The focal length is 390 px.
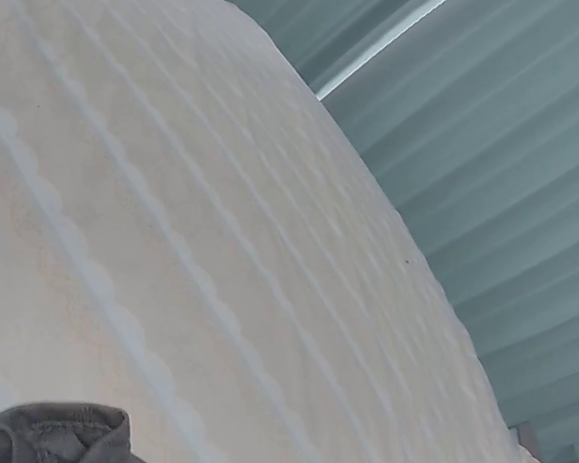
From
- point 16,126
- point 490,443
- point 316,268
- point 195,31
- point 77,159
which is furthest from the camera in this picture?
point 490,443

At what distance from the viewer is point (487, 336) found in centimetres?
134.9

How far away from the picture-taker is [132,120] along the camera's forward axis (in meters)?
0.294

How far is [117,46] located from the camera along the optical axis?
0.356 metres

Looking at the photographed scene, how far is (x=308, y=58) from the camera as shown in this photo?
1.367m

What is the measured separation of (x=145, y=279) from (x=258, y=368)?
96mm

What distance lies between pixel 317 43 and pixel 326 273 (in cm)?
114.5

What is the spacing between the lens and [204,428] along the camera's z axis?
182 mm

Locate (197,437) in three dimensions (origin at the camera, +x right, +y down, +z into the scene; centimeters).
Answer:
(-4.3, 10.3, 17.5)

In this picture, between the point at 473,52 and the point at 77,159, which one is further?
the point at 473,52

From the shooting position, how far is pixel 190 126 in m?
0.368

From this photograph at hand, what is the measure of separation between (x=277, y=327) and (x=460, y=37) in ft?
4.179

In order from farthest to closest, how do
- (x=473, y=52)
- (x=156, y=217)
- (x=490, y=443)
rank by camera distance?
(x=473, y=52) → (x=490, y=443) → (x=156, y=217)

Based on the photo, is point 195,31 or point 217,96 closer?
point 217,96

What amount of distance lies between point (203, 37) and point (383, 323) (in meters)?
0.508

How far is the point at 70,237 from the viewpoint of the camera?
18.1cm

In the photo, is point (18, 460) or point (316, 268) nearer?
point (18, 460)

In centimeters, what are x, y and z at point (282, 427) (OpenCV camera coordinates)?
(0.0, 12.4, 23.3)

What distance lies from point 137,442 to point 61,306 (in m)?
0.073

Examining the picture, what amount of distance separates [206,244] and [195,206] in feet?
0.117

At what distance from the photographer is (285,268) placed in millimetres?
356

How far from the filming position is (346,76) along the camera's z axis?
4.409 ft

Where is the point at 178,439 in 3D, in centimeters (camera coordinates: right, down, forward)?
(-5.0, 10.0, 16.5)
